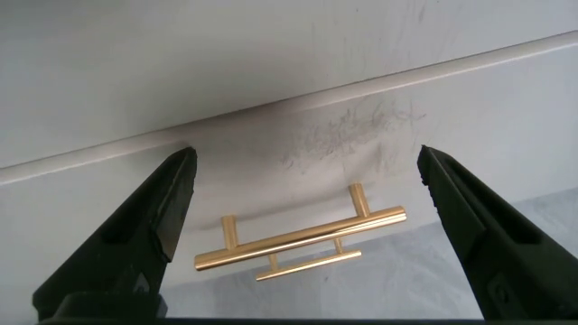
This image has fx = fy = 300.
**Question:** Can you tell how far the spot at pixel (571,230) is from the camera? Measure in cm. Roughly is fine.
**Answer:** 58

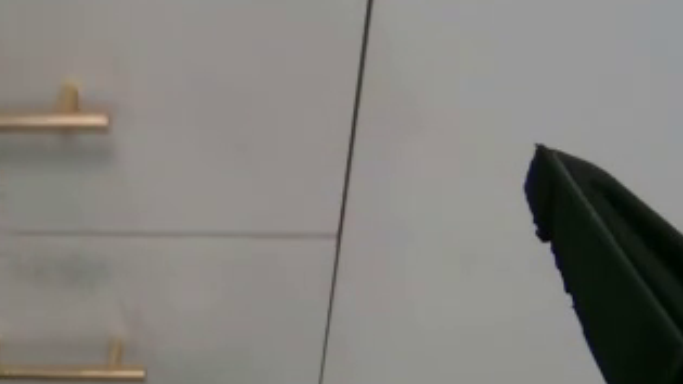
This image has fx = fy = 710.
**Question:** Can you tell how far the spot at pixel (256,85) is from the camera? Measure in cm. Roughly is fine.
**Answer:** 36

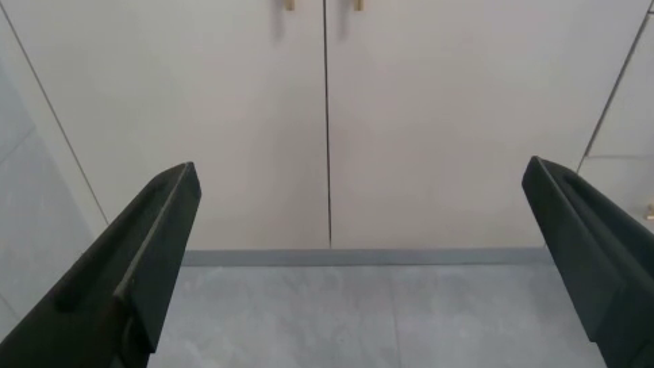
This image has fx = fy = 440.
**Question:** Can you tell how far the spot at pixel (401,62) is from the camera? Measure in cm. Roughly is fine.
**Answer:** 59

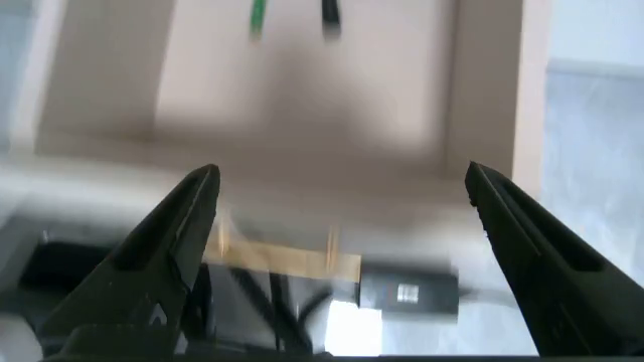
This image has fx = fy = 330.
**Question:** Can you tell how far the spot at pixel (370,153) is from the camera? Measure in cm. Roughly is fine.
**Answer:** 38

